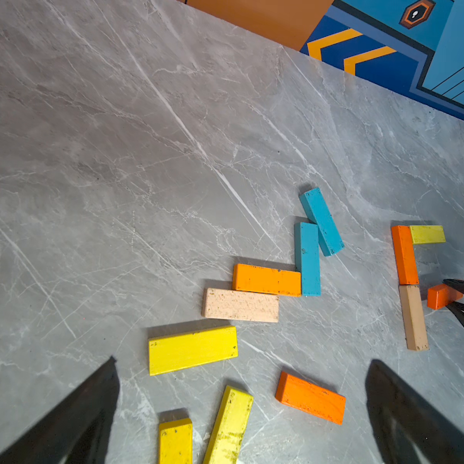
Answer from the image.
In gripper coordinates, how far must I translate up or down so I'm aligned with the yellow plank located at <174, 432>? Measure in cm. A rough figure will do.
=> 17 down
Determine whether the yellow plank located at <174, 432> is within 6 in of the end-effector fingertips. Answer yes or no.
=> No.
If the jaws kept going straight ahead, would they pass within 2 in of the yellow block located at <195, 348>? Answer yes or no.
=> No.
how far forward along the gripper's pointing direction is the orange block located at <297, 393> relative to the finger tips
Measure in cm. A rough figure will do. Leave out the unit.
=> 12
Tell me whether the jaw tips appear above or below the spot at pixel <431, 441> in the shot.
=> Above.
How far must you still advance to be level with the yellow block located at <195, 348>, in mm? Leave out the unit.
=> 117
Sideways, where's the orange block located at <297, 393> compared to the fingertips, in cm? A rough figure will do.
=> 6 to the right
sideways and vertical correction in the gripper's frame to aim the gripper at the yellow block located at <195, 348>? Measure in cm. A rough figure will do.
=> 5 to the left, 13 down
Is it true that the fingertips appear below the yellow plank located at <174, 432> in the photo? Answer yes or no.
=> No.
